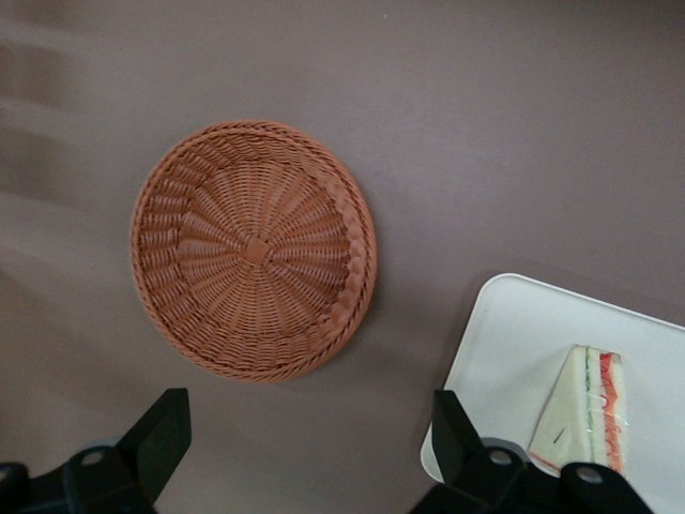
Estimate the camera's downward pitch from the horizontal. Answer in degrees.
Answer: roughly 78 deg
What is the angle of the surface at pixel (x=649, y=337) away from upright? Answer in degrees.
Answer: roughly 90 deg
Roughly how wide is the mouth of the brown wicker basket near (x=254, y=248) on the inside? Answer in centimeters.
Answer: roughly 27.4 cm
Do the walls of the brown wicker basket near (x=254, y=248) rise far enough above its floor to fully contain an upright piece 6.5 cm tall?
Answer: no
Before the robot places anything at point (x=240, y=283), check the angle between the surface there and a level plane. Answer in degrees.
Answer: roughly 1 deg
